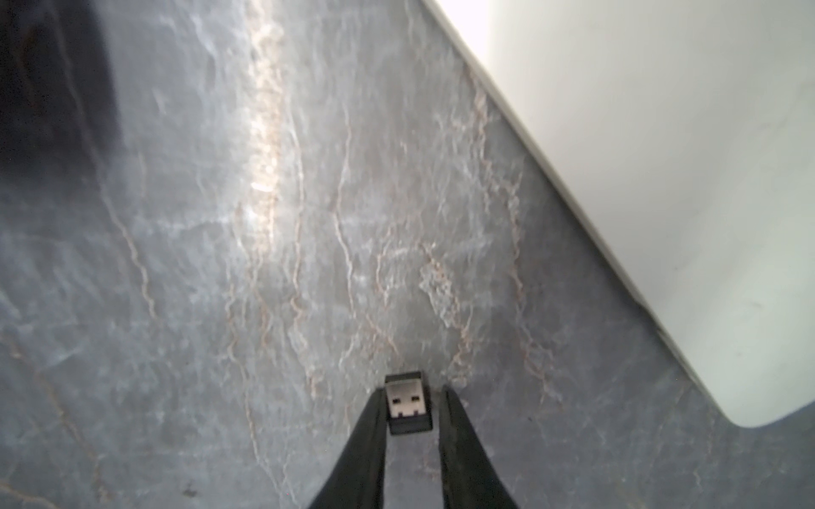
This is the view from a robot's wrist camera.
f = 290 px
> For this image, determine the depth of the laptop at column 662, row 154.
1: 5.8 cm 2: 8.7 cm
1
> For this image, determine the depth of the wireless mouse receiver at column 406, row 403.
1: 9.0 cm 2: 35.2 cm 3: 17.8 cm
1
> Alignment to the laptop at column 662, row 154, two components please: lateral and vertical.
1: left: 5.1 cm / up: 7.8 cm 2: right: 5.1 cm / up: 7.8 cm 3: right: 5.1 cm / down: 7.8 cm 4: left: 5.1 cm / down: 7.8 cm
2
> Report the horizontal and vertical correction that brings the gripper in line with the wireless mouse receiver at column 406, row 403. Measure in centimetres.
Left: 0.1 cm / up: 0.7 cm.
